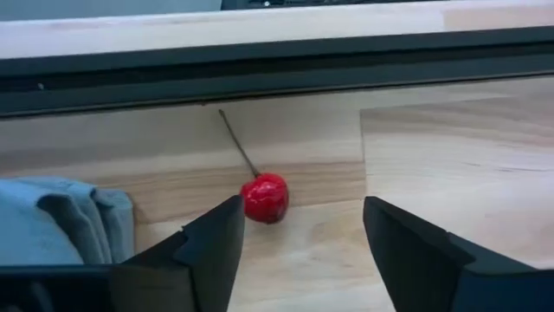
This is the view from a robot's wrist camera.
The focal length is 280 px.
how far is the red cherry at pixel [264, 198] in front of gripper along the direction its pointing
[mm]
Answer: It's 7 mm.
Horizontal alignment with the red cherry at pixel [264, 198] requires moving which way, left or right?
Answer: From what I can see, left.
